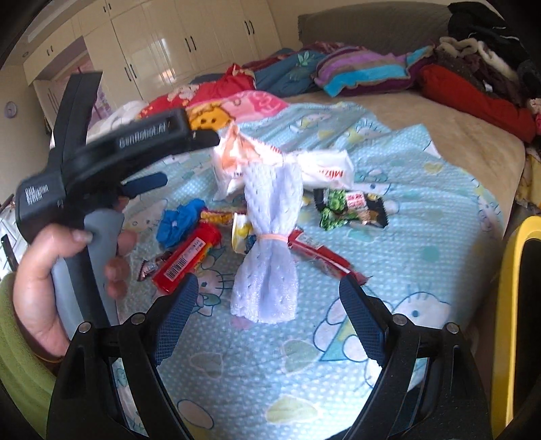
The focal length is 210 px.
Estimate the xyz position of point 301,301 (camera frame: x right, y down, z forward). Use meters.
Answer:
(0.027, 0.065, 0.161)

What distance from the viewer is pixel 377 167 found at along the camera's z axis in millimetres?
253

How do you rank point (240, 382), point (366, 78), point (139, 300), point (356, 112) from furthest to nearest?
point (366, 78) > point (356, 112) > point (139, 300) > point (240, 382)

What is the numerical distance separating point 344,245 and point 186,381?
0.192m

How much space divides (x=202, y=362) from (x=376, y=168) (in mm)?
303

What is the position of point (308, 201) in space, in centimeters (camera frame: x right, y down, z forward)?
(4.6, -2.4, 23.8)

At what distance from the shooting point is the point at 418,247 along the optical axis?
162 millimetres

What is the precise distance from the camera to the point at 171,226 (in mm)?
240

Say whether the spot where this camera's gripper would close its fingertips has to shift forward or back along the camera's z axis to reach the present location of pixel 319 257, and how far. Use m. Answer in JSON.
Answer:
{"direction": "forward", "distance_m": 0.035}

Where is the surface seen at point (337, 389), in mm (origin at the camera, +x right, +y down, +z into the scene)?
(50, 122, 109)

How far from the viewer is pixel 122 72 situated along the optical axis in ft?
4.816

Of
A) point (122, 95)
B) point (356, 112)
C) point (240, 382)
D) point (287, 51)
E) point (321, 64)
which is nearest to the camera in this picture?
point (240, 382)

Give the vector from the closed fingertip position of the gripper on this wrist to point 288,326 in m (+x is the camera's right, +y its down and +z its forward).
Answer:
(0.015, 0.046, 0.020)

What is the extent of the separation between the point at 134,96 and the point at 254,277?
2.730 metres

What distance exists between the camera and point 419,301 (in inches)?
5.14

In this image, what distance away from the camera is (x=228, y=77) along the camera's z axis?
710 mm

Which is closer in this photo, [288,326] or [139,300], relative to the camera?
[288,326]

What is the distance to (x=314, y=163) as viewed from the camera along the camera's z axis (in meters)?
0.222

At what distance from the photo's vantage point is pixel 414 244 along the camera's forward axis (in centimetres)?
16.6

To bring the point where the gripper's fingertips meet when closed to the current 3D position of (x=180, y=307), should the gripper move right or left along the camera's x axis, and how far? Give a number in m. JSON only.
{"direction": "left", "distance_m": 0.044}

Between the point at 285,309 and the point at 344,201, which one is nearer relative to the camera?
the point at 285,309

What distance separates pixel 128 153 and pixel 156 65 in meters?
2.692

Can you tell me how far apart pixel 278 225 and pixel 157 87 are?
268.0cm

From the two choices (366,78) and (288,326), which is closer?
(288,326)

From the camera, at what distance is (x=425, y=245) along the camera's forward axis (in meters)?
0.160

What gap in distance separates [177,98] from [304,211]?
74.0cm

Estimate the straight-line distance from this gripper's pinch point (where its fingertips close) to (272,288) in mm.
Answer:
20
